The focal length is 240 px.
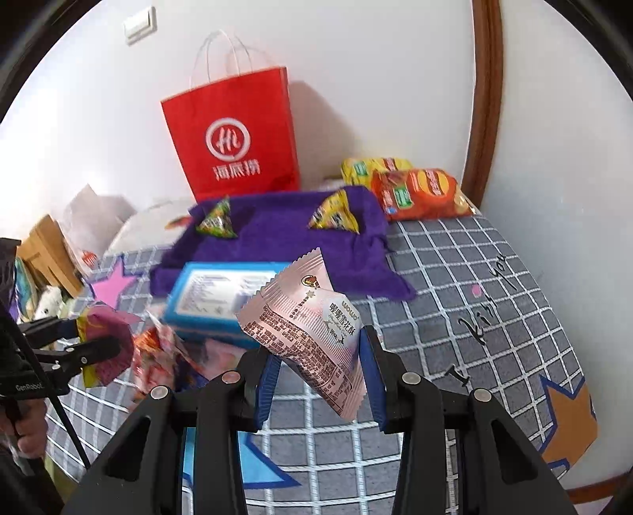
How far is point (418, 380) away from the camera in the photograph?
7.5 cm

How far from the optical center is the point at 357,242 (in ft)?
1.219

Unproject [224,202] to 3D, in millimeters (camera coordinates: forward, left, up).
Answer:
(395, 170, 119)

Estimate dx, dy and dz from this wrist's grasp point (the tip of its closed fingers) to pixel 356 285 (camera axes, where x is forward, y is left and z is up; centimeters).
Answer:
(16.9, -4.2, 1.7)

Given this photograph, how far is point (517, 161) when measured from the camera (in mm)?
384

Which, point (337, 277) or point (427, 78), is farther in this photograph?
point (427, 78)

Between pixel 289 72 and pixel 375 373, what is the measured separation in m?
0.549

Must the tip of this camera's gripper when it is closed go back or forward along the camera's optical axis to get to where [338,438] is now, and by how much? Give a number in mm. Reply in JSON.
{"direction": "forward", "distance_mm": 60}

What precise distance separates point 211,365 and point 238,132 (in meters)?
0.371

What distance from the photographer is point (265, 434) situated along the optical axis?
0.194m

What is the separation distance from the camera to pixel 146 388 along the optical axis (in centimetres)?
20.4

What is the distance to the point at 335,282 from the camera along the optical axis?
0.973 feet

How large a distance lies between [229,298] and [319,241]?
18.3cm

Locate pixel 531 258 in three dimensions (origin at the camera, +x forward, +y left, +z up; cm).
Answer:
(39.9, -47.5, 2.7)

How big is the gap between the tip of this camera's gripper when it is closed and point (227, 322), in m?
0.138

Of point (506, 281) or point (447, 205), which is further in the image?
point (447, 205)

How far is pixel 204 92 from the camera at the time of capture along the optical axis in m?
0.297

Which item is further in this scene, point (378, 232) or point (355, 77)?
point (355, 77)

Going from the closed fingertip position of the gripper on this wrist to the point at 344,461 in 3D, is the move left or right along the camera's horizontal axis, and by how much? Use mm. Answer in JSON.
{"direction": "right", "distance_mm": 20}

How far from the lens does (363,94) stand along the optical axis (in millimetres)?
431

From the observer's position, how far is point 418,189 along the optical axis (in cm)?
39.8

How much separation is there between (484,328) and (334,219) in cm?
27.2

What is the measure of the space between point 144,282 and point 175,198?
0.312m

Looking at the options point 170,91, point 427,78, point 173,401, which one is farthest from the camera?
point 427,78

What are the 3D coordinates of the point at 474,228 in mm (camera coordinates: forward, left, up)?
(389, -289, 77)

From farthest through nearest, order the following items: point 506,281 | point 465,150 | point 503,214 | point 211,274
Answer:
point 465,150, point 503,214, point 506,281, point 211,274

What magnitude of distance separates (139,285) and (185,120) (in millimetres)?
308
